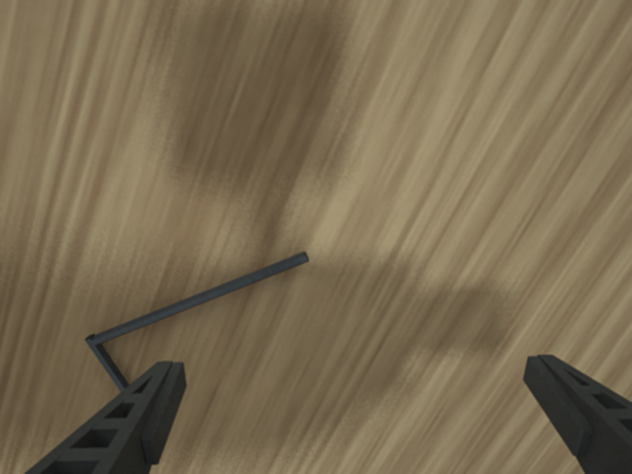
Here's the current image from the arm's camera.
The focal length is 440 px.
**Question:** How far is the hex key at (178, 308) from where the picture was taken in m? Roughly is fine. Digits only.
**Answer:** 0.14

**Question:** Distance of the spot at pixel (582, 211) from the lens in m? Roughly is fine. Digits only.
**Answer:** 0.13

**Question:** the spot at pixel (414, 174) further than 0.29 m from cam
(Y/N)
**Answer:** N

**Question:** Quick sanity check: the spot at pixel (119, 254) more than 0.1 m out from the camera? (Y/N)
**Answer:** Y

**Question:** Range to the spot at pixel (179, 330) in m? Roughly is fine. Digits only.
**Answer:** 0.14

**Question:** What's the range from the camera to the spot at pixel (63, 264) in m? Roughly is fine. Digits only.
**Answer:** 0.13

**Question:** Which sits closer to the camera, the spot at pixel (607, 69) or the spot at pixel (553, 459), in this frame?
**Answer:** spot at pixel (607, 69)

**Question:** What is the true 3D distance from the hex key at (178, 308) to the spot at pixel (607, 69) in m? Roughly is fine. Digits only.
**Answer:** 0.14

